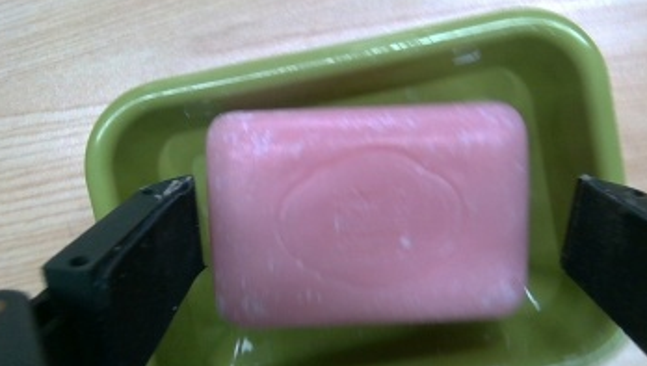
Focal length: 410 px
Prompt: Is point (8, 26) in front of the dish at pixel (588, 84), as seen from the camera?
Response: no

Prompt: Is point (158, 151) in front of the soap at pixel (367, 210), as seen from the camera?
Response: no

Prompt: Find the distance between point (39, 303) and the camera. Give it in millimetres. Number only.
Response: 63

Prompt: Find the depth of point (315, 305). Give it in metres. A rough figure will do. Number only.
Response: 0.08

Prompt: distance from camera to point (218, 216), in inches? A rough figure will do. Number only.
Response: 3

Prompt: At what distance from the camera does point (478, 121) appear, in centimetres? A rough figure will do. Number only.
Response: 8

